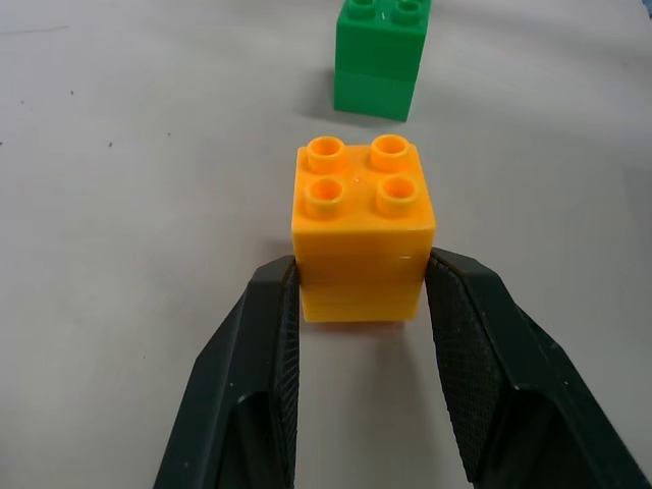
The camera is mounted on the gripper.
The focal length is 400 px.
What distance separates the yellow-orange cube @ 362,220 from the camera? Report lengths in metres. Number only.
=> 0.088
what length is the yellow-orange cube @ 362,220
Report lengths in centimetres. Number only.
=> 4.6
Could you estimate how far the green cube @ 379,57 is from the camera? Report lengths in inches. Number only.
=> 5.6
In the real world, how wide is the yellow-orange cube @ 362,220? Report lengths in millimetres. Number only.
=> 30
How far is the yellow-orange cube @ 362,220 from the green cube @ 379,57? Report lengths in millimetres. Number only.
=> 84
